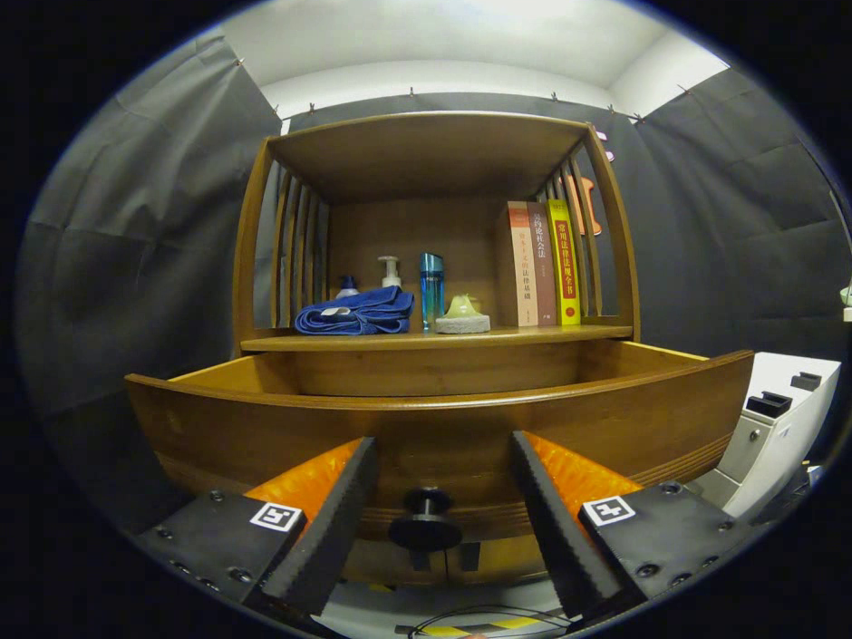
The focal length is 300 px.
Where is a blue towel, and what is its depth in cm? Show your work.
Position in the image: (381, 306)
Edge pixels: (298, 314), (412, 308)
Apparent span = sqrt((412 - 298)^2 + (314 - 308)^2) = 114 px
True span ≈ 19.8 cm
Distance = focal length * true span / apparent span = 300 * 19.8 / 114 = 52.1 cm
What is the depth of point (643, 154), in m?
1.177
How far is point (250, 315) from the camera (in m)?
0.391
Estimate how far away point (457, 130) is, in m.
0.411
